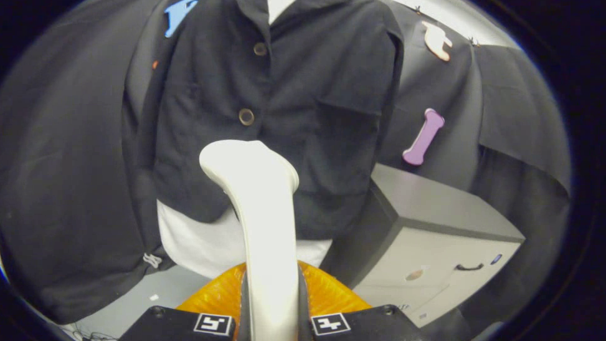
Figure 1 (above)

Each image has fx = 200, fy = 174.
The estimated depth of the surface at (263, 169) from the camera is 0.140 m.
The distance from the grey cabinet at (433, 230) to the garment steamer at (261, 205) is 0.253 m.
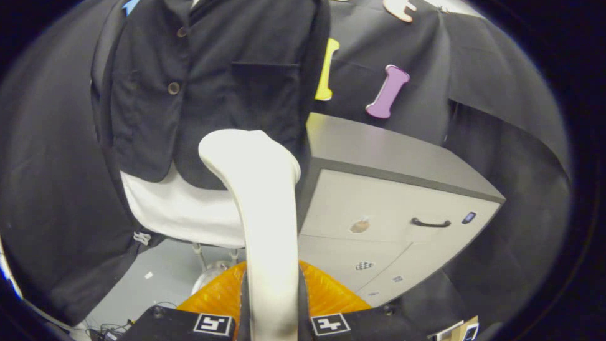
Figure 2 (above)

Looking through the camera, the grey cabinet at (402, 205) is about 0.304 m away.
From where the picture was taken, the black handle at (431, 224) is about 0.348 m away.
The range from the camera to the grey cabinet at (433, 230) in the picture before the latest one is 0.236 m.
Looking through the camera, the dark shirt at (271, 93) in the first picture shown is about 0.271 m away.
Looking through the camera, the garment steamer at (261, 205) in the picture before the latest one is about 0.124 m away.
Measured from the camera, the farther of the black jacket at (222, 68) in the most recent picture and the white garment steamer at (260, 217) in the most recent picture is the black jacket.
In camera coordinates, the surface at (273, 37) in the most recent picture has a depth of 0.249 m.
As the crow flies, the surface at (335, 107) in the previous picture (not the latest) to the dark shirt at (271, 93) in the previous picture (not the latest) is 0.092 m.
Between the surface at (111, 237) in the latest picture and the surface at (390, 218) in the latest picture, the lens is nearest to the surface at (390, 218) in the latest picture.
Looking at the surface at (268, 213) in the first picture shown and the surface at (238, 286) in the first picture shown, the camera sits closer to the surface at (238, 286) in the first picture shown.
